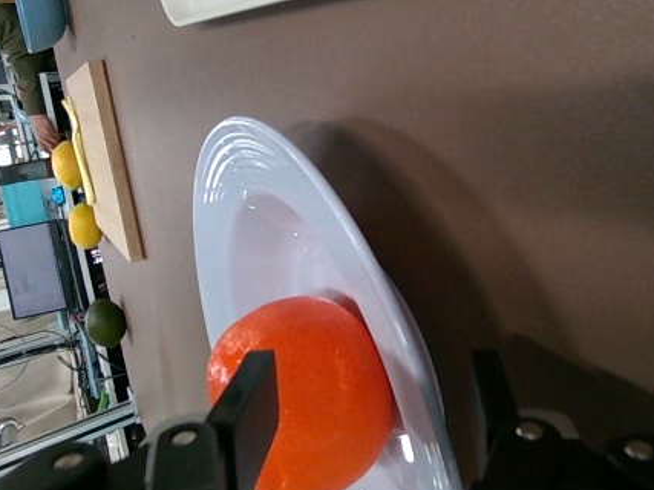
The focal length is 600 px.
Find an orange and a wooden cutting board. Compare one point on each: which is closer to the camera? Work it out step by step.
Orange: pixel (334, 388), depth: about 18.8 cm
Wooden cutting board: pixel (89, 92), depth: about 70.0 cm
Compare the depths: 18.8 < 70.0
Closer to the camera: orange
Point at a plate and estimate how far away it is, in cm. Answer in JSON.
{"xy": [276, 238], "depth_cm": 25.8}
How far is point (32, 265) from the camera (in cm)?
228.8
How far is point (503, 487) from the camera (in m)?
0.092
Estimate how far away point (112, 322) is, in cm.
104.9
